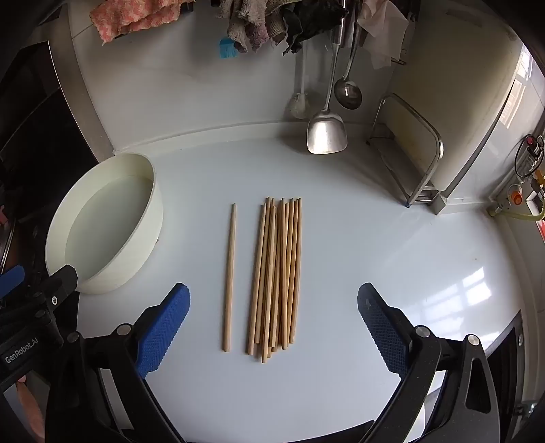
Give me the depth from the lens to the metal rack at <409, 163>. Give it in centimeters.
approximately 40.7 cm
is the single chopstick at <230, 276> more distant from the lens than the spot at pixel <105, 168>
no
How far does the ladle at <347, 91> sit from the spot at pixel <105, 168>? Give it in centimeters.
approximately 53.2 cm
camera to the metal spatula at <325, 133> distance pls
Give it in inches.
approximately 15.3 in
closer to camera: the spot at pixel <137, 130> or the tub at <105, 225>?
the tub at <105, 225>
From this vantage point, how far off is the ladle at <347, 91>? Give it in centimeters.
approximately 32.6 cm
